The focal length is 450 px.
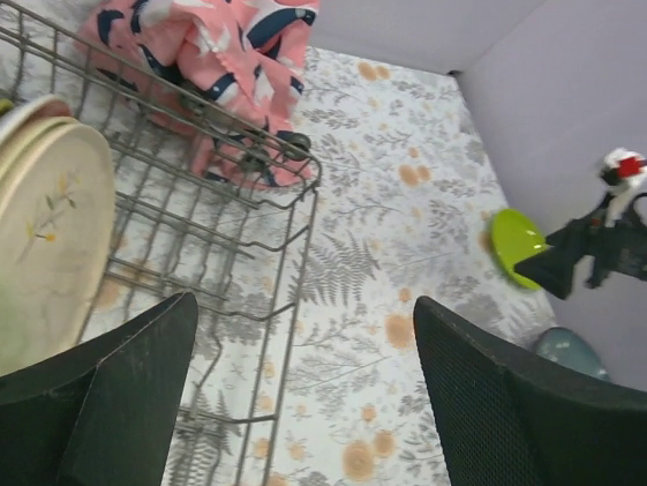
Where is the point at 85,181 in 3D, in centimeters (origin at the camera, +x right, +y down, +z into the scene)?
(-17.8, -4.6, 33.1)

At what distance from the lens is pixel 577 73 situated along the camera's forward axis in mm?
797

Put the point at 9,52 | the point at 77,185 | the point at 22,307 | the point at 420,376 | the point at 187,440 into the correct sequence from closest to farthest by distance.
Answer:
1. the point at 22,307
2. the point at 77,185
3. the point at 187,440
4. the point at 9,52
5. the point at 420,376

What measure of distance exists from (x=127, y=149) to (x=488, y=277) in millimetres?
570

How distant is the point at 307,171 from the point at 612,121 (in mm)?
537

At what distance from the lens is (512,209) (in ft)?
2.711

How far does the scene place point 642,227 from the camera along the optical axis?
1.684 ft

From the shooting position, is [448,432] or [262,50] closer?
[448,432]

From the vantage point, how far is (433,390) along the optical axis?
0.415 ft

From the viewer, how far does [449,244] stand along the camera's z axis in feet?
2.373

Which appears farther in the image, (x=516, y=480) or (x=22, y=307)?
(x=22, y=307)

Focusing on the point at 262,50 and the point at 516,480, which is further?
the point at 262,50

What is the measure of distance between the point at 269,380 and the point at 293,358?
0.039 m

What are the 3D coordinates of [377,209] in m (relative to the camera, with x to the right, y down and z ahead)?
(0.078, -0.048, 0.663)

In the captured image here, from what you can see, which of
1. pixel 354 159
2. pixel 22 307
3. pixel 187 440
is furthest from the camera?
pixel 354 159

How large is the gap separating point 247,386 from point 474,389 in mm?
395

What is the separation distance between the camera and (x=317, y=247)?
1.888 ft

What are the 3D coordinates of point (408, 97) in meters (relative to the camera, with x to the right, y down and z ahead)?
(0.153, -0.261, 0.821)

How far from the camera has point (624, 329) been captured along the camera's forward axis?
0.757 meters

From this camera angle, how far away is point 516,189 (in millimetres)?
889

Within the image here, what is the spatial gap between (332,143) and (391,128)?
5.58 inches

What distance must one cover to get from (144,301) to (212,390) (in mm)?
109

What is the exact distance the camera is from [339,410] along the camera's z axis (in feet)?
1.649
